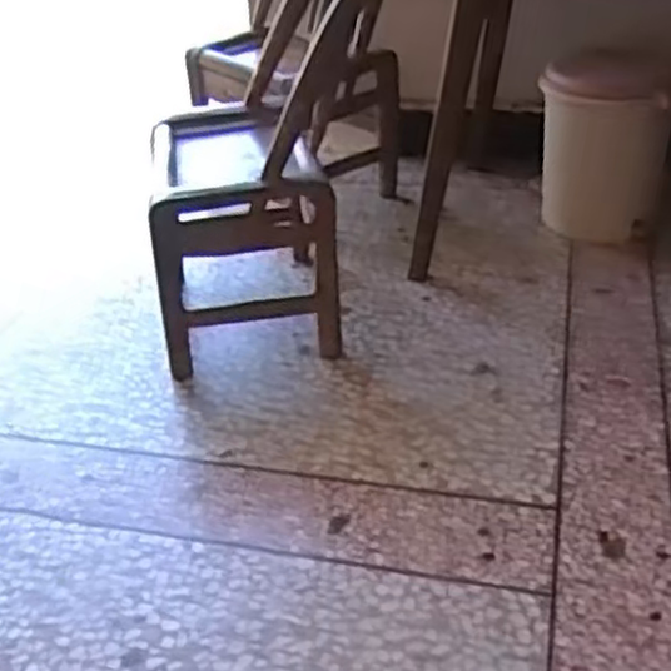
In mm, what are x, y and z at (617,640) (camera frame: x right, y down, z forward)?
(305, 330, 1026)

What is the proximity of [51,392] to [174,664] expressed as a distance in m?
0.60

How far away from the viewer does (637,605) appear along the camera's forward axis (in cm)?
106.9

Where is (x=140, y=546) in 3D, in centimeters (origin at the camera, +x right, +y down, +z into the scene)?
(-24.5, 26.6, 116.9)

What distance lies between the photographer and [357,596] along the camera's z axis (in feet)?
3.57

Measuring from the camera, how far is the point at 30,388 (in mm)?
1486

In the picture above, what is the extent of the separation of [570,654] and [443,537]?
0.701 feet

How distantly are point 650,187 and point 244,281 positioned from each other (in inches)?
31.26

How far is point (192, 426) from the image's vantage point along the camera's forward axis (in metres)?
1.37

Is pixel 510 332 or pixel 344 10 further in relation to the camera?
pixel 510 332

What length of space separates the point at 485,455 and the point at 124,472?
498mm

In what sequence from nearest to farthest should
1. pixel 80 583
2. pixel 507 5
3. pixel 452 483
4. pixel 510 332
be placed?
pixel 80 583
pixel 452 483
pixel 510 332
pixel 507 5

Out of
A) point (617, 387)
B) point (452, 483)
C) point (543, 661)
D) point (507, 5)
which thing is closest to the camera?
point (543, 661)

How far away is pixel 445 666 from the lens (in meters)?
1.00

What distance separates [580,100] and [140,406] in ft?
3.30

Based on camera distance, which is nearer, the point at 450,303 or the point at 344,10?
the point at 344,10

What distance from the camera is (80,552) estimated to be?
1.16 metres

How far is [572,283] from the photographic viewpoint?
5.663 ft

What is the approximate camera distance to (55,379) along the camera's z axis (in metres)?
1.51

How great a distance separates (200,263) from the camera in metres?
1.83

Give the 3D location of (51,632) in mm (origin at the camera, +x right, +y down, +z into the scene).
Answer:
(-323, 339, 1053)

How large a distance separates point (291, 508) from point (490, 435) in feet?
1.02

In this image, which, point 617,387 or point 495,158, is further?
point 495,158
